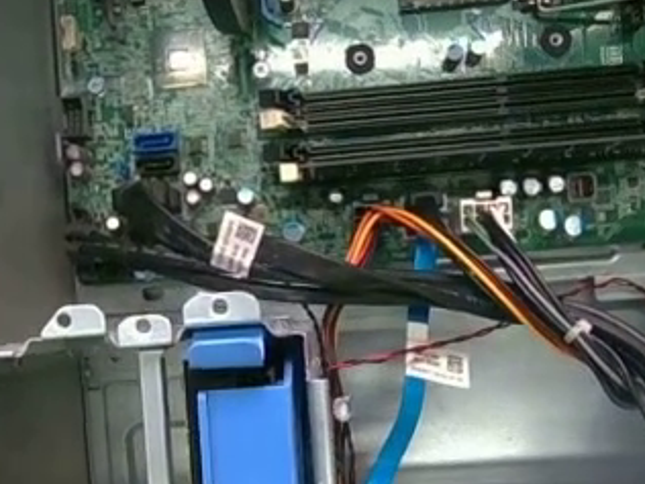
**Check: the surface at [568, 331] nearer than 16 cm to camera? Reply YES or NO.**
NO.

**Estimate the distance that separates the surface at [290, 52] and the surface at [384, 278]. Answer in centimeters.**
11.4 cm.

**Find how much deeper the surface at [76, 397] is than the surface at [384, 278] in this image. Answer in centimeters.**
5.9 cm.

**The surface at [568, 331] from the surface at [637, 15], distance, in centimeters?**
13.3 cm.

